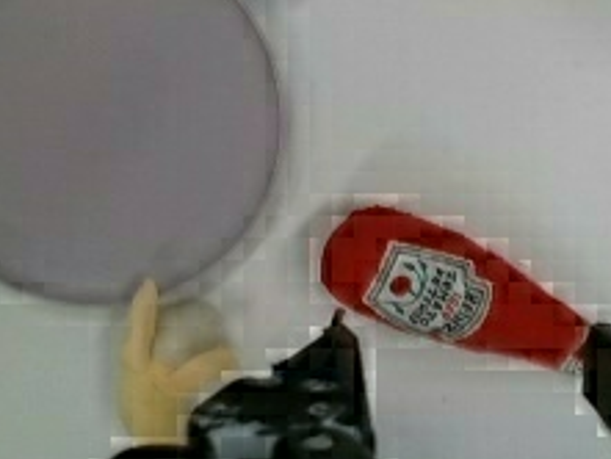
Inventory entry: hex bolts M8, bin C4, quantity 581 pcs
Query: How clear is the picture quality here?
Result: The image is low-resolution and blurry, with blocky compression marks.
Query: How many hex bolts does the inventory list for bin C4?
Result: 581 pcs
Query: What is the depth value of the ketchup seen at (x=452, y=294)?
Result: approximately 53.3 cm
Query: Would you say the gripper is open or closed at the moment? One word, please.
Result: Open
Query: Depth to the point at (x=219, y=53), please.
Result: approximately 55.3 cm
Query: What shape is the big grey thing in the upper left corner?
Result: Round, like a disc
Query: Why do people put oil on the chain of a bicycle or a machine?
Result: Oil reduces friction and wear and helps keep the chain from rusting.
